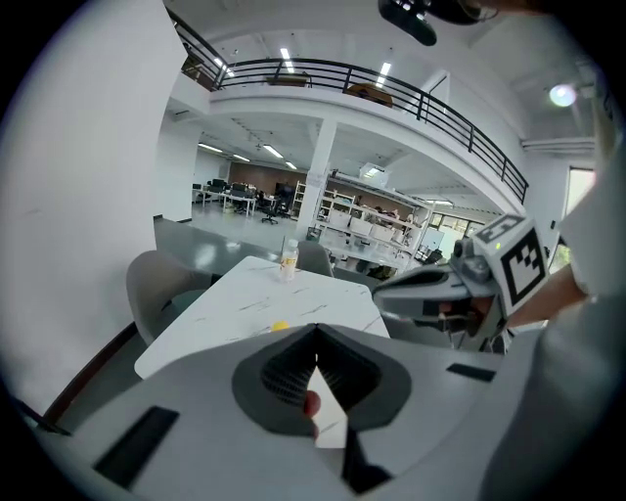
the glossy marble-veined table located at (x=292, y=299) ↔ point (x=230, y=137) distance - 18ft
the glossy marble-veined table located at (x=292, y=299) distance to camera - 2ft
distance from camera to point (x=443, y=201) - 11ft
